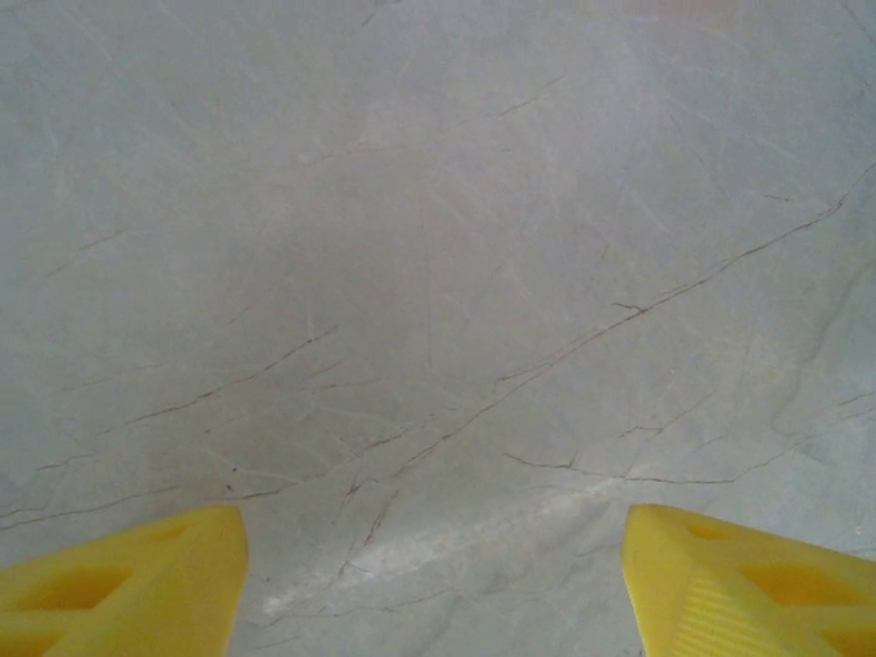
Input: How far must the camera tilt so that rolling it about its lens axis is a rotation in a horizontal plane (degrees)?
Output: 14
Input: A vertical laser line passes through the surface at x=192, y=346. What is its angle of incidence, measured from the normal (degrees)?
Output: 0
